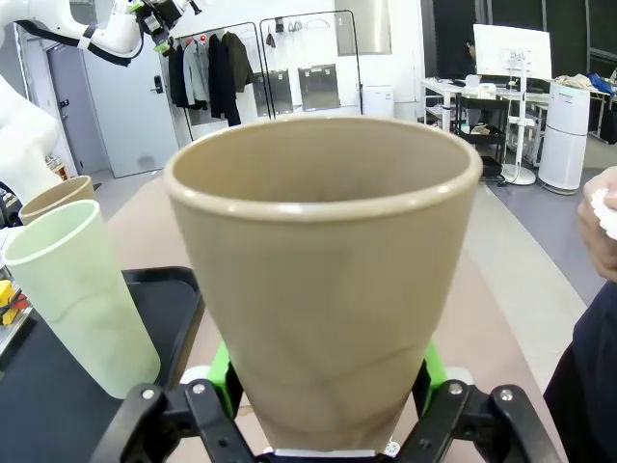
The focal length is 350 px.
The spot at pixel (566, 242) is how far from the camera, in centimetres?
about 175.4 centimetres
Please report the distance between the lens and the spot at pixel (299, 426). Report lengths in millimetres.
about 97 millimetres
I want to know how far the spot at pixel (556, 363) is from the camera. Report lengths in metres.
about 1.104 metres
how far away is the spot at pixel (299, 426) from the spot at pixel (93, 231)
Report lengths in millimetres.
about 186 millimetres
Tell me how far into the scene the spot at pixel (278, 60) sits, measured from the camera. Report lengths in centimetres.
about 354.8 centimetres
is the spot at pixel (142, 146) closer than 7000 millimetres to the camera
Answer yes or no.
yes
